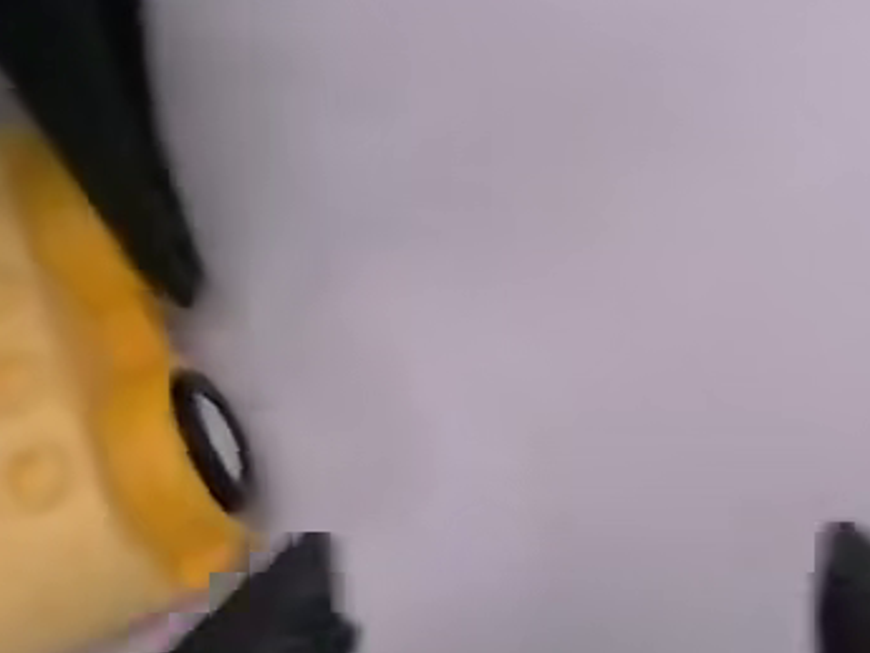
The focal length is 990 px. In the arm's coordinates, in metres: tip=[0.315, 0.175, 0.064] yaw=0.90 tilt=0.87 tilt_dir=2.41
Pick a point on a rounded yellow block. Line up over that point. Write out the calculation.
Rounded yellow block: pixel (36, 513)
Spot straight below the gripper: (549, 617)
Gap right in the image ~ -0.081 m
Gap up in the image ~ 0.014 m
Image right, in the arm's axes = (cos(yaw), sin(yaw)) = (cos(0.90), sin(0.90)) = (0.622, 0.783)
Image up, in the arm's axes = (-sin(yaw), cos(yaw)) = (-0.783, 0.622)
Move = gap right * image right + gap up * image up = -0.081 * (0.622, 0.783) + 0.014 * (-0.783, 0.622) = (-0.061, -0.055) m
Target = tip + move = (0.315, 0.175) + (-0.061, -0.055) = (0.254, 0.120) m
Length of the move = sqrt((-0.061)**2 + (-0.055)**2) = 0.082 m
Already lined up (within 0.02 m)? 0.082 >= 0.02, so no
